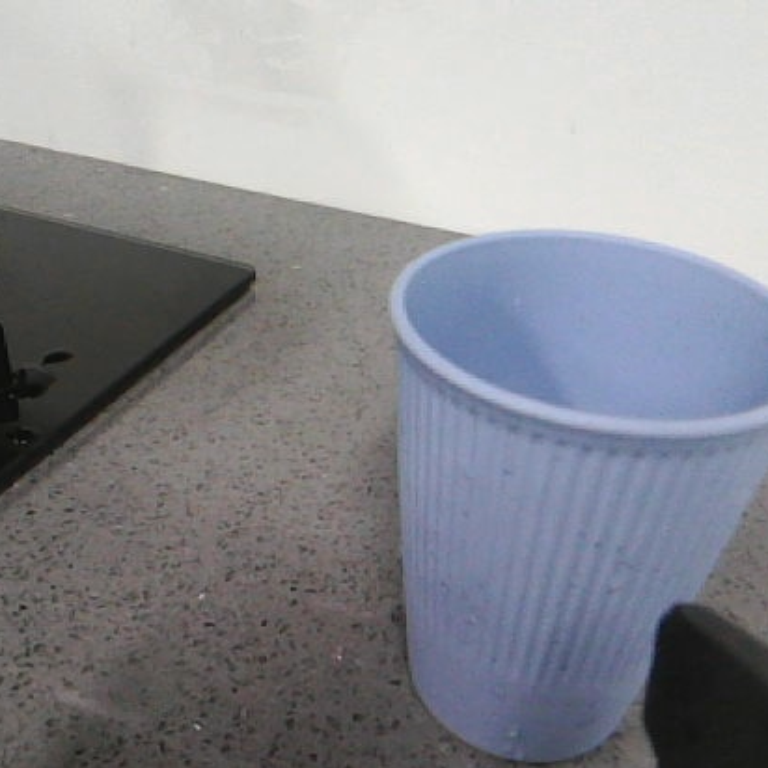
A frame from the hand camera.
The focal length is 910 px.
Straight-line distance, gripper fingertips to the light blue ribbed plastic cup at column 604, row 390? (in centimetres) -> I'd put it at 13.3 cm.
